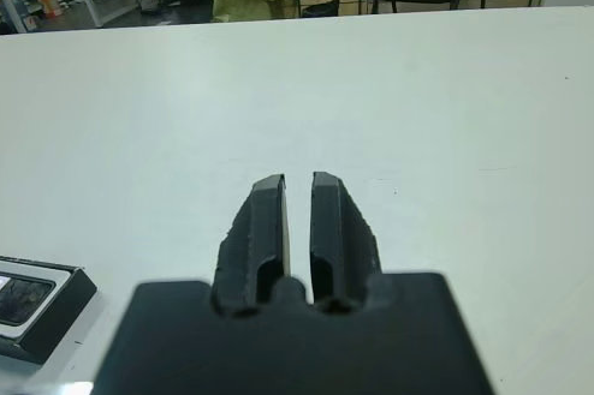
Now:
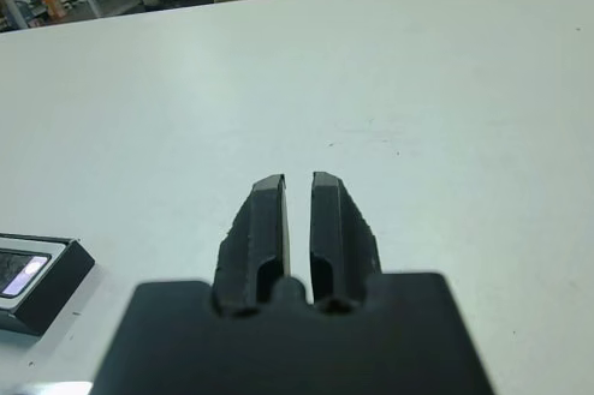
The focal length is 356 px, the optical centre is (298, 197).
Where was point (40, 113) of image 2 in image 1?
[40, 126]
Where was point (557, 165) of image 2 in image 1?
[543, 214]
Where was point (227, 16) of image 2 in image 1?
[230, 37]
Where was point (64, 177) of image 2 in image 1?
[64, 196]
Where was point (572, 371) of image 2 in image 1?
out of view
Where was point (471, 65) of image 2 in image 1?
[465, 107]
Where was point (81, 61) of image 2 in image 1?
[82, 73]
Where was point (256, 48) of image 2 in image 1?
[259, 73]
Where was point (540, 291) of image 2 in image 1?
[525, 340]
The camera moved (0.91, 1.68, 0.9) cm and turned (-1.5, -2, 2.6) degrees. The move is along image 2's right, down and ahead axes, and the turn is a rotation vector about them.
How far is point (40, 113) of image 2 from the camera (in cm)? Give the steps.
In image 1: (40, 126)
Lens distortion: small
Without the rotation = (40, 126) rotated by (1.5, 2, -2.6) degrees = (54, 129)
Parallax in y = 129 - 113 = 16 px
Pixels from centre = 129 - 197 = -68 px
Depth = (focal length · move down - pixels from centre · move ahead) / parallax = (356 · 1.68 - (-68) · 0.9) / 16 = (598.08 - (-61.2)) / 16 = 659.28 / 16 = 41.2 cm
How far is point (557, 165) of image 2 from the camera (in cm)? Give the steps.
In image 1: (543, 214)
Lens distortion: small
Without the rotation = (543, 214) rotated by (1.5, 2, -2.6) degrees = (562, 193)
Parallax in y = 193 - 165 = 28 px
Pixels from centre = 193 - 197 = -4 px
Depth = (focal length · move down - pixels from centre · move ahead) / parallax = (356 · 1.68 - (-4) · 0.9) / 28 = (598.08 - (-3.6)) / 28 = 601.68 / 28 = 21.5 cm
